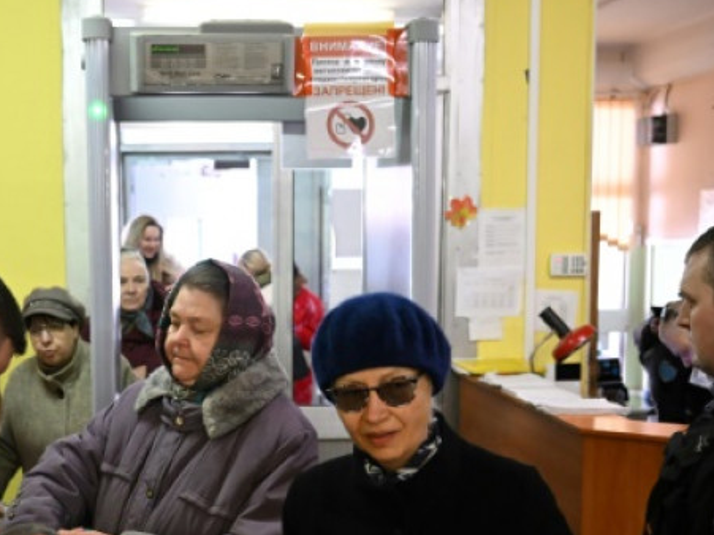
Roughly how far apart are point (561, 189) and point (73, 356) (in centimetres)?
217

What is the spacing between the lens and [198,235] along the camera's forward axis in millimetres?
3361

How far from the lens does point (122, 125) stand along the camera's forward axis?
125 inches

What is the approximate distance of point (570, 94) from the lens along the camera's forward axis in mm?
3721

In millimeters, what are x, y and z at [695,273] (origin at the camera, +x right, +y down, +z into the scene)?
(574, 12, 1545)

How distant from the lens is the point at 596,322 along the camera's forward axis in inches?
244

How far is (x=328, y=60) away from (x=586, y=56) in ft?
3.75

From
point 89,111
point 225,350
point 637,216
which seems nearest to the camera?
point 225,350

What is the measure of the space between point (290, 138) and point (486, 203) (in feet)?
2.97

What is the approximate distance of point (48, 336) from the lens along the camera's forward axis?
8.35ft

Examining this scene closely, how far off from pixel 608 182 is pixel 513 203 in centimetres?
336

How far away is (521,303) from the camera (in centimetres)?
372

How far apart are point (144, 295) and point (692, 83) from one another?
15.3ft

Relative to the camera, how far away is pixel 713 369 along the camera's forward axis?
1533 millimetres

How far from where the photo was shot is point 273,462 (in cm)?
160

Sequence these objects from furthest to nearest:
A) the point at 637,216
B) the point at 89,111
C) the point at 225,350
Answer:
the point at 637,216 → the point at 89,111 → the point at 225,350

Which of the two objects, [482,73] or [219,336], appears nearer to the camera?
[219,336]

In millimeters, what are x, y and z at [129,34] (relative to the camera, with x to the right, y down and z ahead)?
(-826, -843, 3034)

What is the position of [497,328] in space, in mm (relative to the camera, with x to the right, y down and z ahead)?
(586, 262, 3708)

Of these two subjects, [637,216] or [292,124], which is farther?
[637,216]

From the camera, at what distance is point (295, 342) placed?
340 cm

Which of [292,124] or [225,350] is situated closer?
[225,350]

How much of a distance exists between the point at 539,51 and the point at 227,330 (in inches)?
97.0
